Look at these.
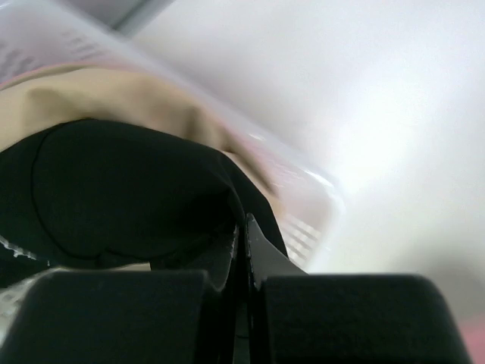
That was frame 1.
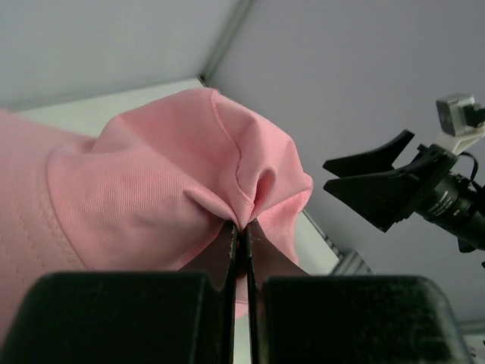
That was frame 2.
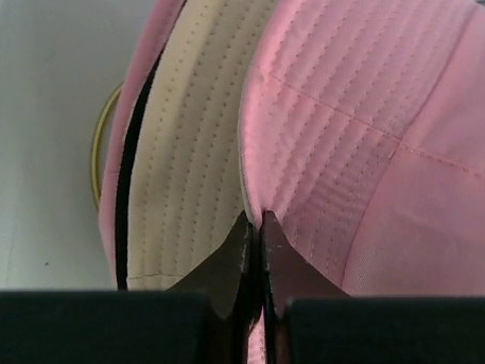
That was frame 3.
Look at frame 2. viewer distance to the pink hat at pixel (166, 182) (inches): 5.6
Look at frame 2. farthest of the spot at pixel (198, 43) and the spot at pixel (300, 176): spot at pixel (198, 43)
